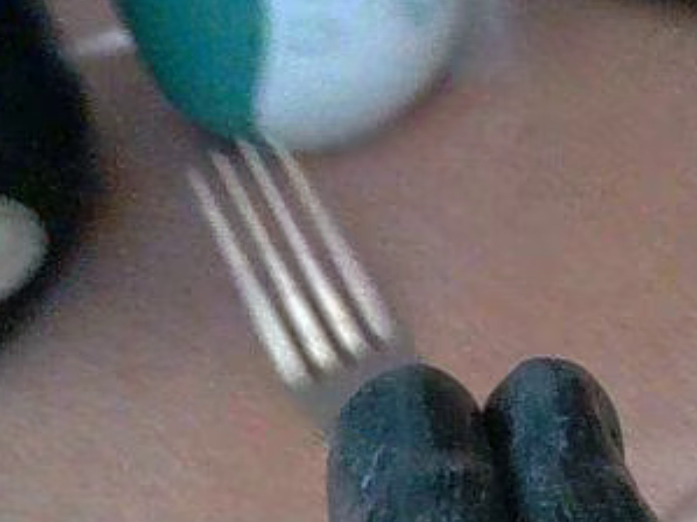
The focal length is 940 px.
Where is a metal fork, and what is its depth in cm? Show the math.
Location: (325, 325)
Endpoints: (243, 303), (347, 240)
Apparent size = √((347 - 243)² + (303 - 240)²) = 122 px
Real size ≈ 2.5 cm
Distance from the camera = focal length · real size / apparent size = 940 · 2.5 / 122 = 19.3 cm
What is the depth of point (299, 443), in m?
0.167
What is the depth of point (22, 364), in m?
0.193
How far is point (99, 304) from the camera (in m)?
0.199
